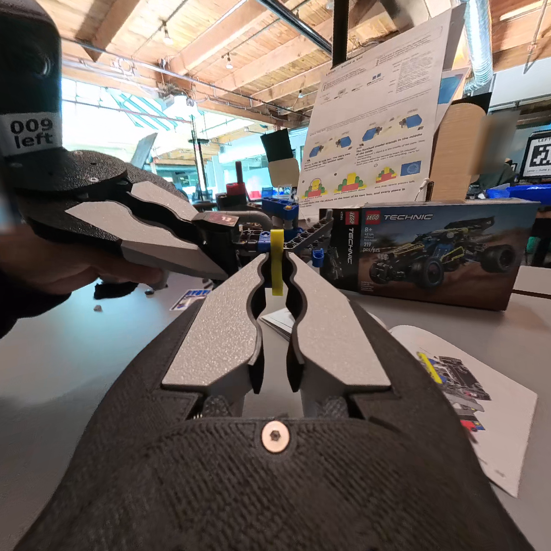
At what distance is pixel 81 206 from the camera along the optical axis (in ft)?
0.472

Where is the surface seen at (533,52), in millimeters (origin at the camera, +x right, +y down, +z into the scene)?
(4958, -4280, 4440)

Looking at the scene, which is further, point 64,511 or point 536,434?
point 536,434

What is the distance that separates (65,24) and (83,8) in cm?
51.3

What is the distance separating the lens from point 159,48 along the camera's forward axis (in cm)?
415.8

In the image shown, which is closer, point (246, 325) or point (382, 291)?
point (246, 325)

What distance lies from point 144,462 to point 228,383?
0.025 m

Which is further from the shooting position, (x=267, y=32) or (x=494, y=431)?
(x=267, y=32)

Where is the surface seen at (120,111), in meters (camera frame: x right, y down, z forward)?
(-3.342, -3.540, 4.981)

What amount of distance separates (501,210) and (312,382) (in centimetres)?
35.0

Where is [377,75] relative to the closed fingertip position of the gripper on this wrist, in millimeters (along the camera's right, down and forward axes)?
(226, -430, 360)

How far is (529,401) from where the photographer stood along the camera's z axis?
0.604 ft

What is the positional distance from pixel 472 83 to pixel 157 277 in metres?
6.508

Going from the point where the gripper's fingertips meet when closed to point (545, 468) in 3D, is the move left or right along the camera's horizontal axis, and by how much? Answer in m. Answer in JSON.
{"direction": "right", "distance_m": 0.168}

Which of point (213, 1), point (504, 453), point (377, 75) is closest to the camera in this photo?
point (504, 453)

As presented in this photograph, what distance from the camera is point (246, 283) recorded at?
0.338 ft

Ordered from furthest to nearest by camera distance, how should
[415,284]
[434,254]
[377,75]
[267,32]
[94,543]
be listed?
1. [267,32]
2. [377,75]
3. [415,284]
4. [434,254]
5. [94,543]

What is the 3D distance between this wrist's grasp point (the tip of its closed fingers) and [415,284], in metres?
0.286

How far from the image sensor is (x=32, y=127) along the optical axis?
148mm

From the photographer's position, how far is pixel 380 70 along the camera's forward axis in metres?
0.511

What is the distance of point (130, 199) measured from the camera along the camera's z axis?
16.6 cm

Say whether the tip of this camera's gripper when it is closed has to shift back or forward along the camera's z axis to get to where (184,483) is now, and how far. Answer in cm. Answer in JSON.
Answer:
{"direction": "back", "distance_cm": 11.0}

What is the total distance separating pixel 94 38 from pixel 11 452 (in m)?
5.996

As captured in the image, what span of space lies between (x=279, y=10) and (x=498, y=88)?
482.8 cm

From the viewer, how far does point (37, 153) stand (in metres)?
0.160

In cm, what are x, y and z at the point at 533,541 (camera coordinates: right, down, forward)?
(12.9, 13.3, 11.5)

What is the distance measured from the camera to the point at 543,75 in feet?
14.462
